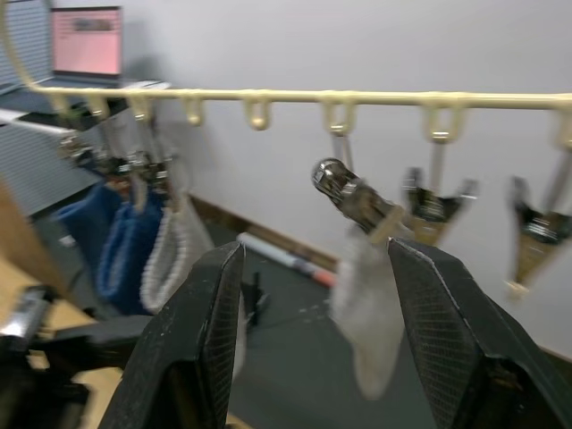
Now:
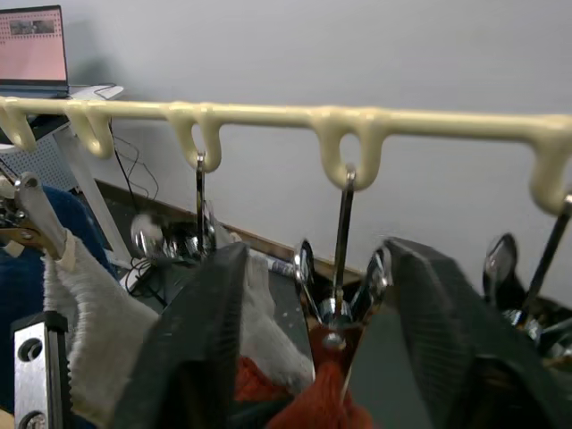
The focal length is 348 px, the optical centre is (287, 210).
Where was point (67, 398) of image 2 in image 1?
moved
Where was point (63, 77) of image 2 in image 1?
[117, 71]
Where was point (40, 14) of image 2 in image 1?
[101, 14]
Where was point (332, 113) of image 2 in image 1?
moved
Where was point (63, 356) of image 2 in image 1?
moved
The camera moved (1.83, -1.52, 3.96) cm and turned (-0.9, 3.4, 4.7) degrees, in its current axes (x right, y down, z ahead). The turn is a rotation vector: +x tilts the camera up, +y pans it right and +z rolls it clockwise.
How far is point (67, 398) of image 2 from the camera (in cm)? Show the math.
Match in image 1: it moved, so can't triangulate
Depth by eye ≈ 12.5 cm
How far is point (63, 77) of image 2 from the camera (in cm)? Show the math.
Match in image 1: (117, 71)
Lens distortion: small
With the camera's turn undone = (117, 71) rotated by (0.9, -3.4, -4.7) degrees = (78, 76)
Shift in x = 78 - 63 = 15 px
Pixels from centre = 78 - 287 = -209 px
Depth = (focal length × move right - pixels from centre × move ahead) / shift = (348 × 1.83 - (-209) × 3.96) / 15 = (636.84 - (-827.64)) / 15 = 1464.48 / 15 = 97.6 cm
